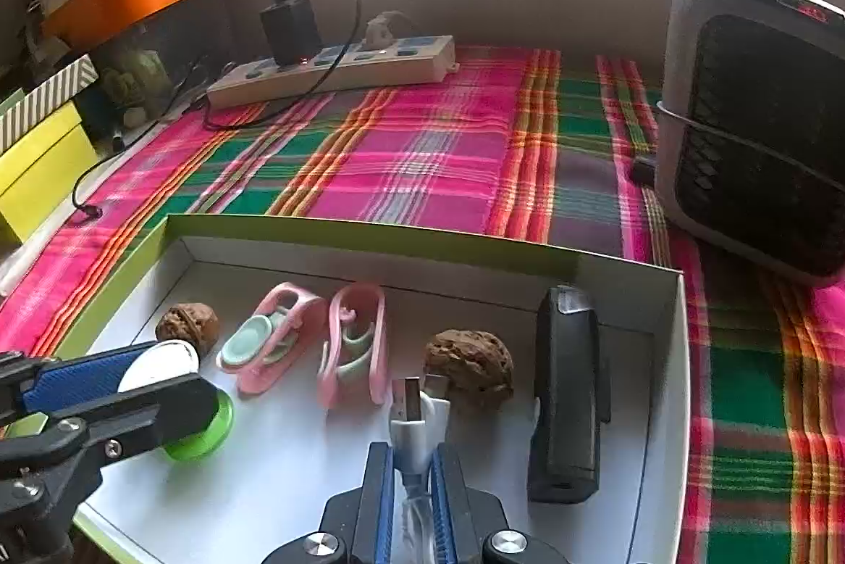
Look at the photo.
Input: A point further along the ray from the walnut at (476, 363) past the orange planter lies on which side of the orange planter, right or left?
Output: Left
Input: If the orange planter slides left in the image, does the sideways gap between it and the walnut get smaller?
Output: No
